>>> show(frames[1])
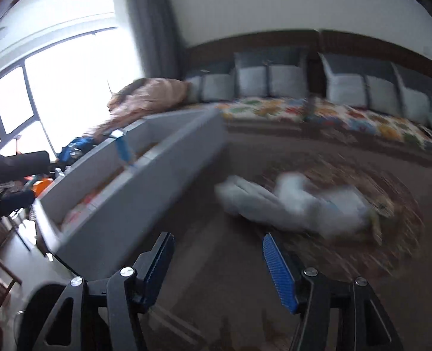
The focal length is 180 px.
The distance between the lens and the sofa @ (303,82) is 1103 mm.
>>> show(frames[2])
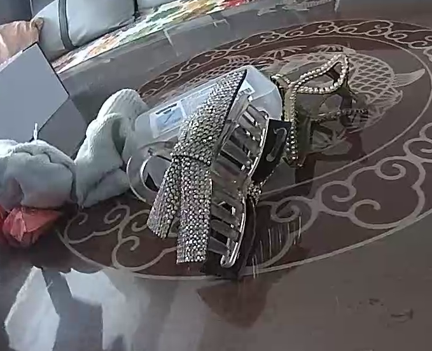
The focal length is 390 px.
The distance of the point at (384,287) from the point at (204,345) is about 76 mm.
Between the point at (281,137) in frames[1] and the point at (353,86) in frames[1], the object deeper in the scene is the point at (353,86) in frames[1].
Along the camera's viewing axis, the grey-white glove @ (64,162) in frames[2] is 250 mm out.
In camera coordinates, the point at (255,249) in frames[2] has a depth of 176 mm.
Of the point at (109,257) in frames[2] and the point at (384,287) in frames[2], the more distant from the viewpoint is the point at (109,257) in frames[2].
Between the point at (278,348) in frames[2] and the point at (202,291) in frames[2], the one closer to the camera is the point at (278,348) in frames[2].
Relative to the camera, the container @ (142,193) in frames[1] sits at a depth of 280 mm.
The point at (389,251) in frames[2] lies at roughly 147 mm from the camera.
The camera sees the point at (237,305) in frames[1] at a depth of 168 mm.
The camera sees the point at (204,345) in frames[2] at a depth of 146 mm.
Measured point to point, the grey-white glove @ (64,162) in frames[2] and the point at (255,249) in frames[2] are 147 mm apart.
